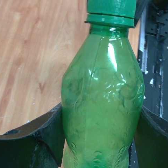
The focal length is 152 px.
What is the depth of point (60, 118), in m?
0.107
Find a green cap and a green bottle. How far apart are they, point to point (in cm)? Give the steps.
Green cap: pixel (111, 10), depth ≈ 9.2 cm
Green bottle: pixel (102, 90), depth ≈ 9.3 cm
Offset across the image ≈ 4.9 cm
Depth offset = 9.3 - 9.2 = 0.1 cm
Total distance = sqrt(offset across the image^2 + depth offset^2) = sqrt(4.9^2 + 0.1^2) = 4.9 cm
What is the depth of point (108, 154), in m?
0.104
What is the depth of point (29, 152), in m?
0.061
